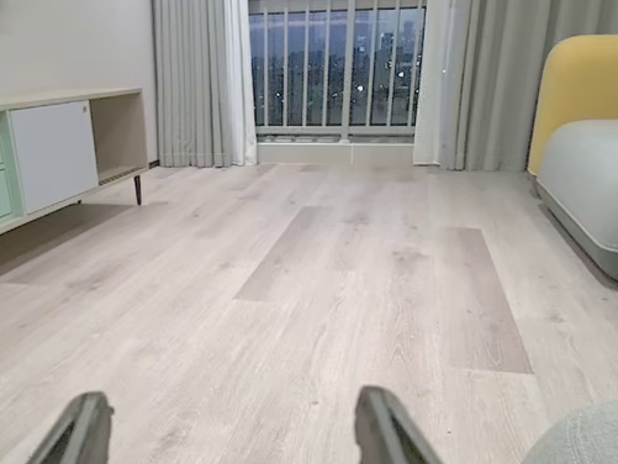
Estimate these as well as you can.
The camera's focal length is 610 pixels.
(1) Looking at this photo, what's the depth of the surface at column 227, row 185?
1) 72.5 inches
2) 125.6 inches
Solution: 2)
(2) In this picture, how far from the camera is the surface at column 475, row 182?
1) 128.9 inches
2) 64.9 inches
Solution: 1)
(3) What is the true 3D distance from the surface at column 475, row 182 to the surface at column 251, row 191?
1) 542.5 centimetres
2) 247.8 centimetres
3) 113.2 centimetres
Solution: 3)
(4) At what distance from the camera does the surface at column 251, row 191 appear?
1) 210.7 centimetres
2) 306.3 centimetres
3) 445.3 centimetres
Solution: 2)
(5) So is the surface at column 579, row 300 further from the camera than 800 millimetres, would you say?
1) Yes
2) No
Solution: 1)
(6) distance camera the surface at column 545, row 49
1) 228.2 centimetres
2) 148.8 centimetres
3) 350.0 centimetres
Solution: 3)
